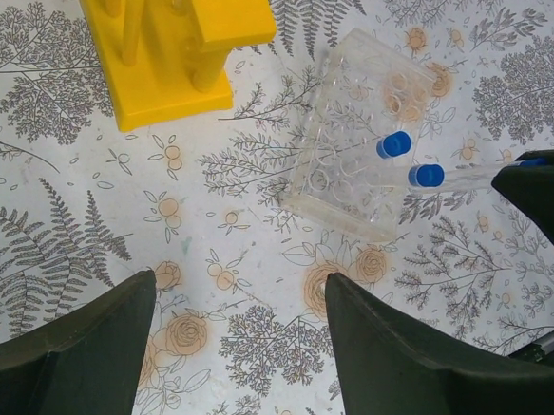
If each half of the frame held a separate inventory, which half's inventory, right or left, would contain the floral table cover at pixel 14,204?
Left.
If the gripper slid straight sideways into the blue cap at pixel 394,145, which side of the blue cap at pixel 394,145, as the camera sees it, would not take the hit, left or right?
Right.
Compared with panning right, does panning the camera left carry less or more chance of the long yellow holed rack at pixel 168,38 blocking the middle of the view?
More.
